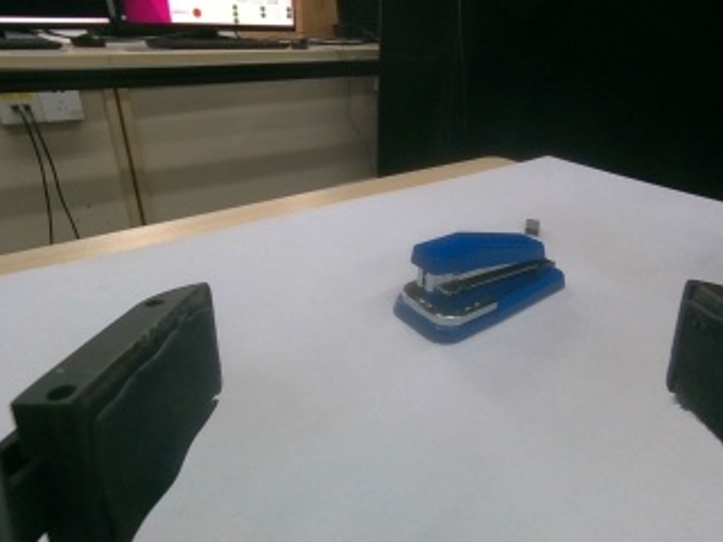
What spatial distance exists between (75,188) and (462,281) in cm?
135.5

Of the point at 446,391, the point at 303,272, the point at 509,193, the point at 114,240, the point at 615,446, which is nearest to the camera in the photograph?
the point at 615,446

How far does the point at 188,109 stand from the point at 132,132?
17.8cm

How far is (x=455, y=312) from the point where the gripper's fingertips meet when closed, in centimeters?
19.6

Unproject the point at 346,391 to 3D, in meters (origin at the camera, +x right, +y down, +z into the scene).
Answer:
(-0.008, 0.065, 0.266)

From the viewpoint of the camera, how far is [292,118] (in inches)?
68.02

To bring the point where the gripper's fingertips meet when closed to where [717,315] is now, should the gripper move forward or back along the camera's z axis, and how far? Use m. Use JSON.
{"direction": "back", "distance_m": 0.034}

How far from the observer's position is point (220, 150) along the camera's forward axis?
5.245 ft

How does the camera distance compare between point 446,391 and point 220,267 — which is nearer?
point 446,391

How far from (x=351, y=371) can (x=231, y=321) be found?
0.09 meters

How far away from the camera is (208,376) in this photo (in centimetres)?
8.7

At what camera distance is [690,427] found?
0.782 ft

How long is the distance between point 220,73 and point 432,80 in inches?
24.27

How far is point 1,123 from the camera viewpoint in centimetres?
121.1

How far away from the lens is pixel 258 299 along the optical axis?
1.158 ft

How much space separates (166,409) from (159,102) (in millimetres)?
1545

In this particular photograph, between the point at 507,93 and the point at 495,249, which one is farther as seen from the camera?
the point at 507,93

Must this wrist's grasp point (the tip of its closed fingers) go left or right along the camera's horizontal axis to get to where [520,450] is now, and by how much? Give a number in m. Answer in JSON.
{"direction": "right", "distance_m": 0.059}

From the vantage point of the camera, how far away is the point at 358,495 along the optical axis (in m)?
0.21

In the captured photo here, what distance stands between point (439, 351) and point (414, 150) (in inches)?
53.29

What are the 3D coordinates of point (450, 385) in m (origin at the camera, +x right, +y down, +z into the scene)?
(0.050, 0.063, 0.270)

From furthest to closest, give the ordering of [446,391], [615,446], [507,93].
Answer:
[507,93] > [446,391] > [615,446]

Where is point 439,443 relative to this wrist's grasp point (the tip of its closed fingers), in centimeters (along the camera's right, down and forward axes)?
(2.0, 7.5, 11.9)

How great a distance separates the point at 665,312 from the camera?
33.7cm

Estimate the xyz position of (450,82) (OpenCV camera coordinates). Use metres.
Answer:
(0.250, -0.527, 1.354)

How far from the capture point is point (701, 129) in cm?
79.7

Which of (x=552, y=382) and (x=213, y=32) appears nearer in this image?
(x=552, y=382)
